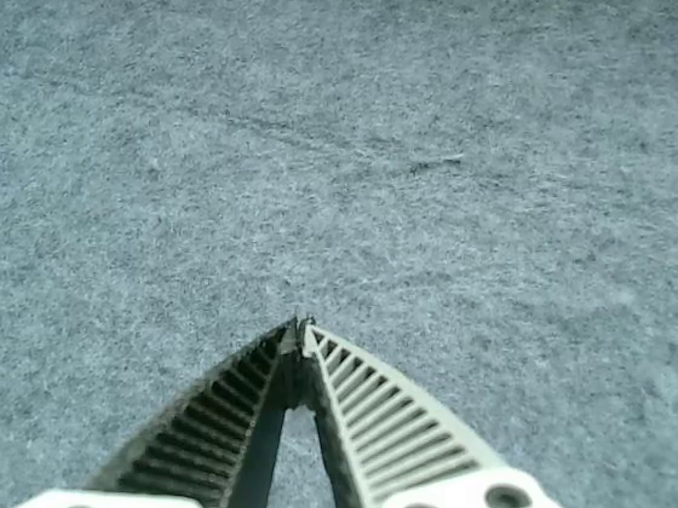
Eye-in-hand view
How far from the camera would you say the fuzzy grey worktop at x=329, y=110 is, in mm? 237 mm
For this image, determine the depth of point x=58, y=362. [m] 0.202 m
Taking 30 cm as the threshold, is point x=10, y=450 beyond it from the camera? no
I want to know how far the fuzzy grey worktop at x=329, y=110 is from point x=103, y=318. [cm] 12.6 cm
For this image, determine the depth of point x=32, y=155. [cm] 24.6 cm
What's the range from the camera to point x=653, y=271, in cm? 19.2 cm
